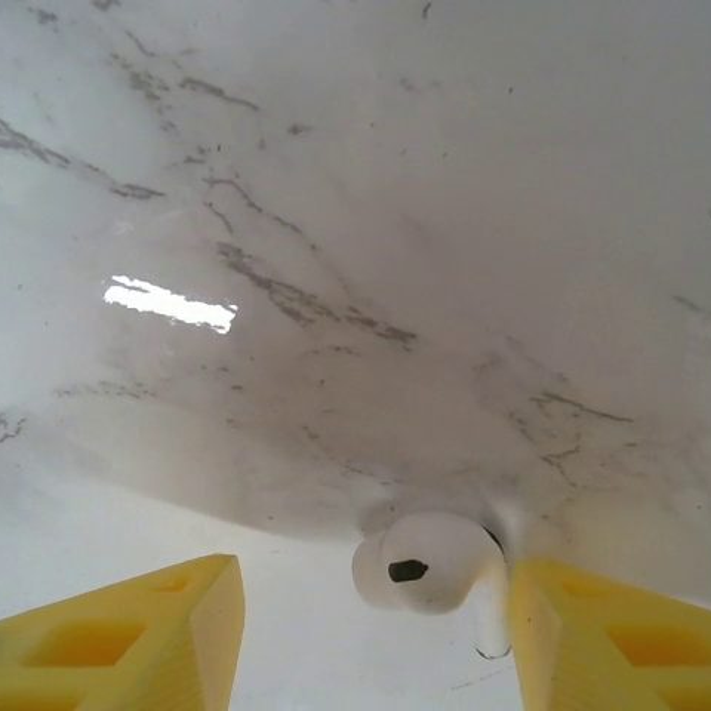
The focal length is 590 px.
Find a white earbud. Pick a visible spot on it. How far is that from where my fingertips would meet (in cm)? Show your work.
Where the fingertips would meet: at (375, 582), depth ≈ 9.3 cm
White earbud: at (421, 566), depth ≈ 9.0 cm
Forward = object depth - fingertip depth = 9.0 - 9.3 = -0.3 cm
Right of the fingertips ≈ 0.7 cm
Down from the fingertips ≈ -0.4 cm
Straight-line distance = √(forward² + right² + down²) = √((-0.3)² + 0.7² + (-0.4)²) = 0.9 cm
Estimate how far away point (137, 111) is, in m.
0.073
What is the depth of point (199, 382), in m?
0.091
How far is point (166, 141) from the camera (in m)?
0.074
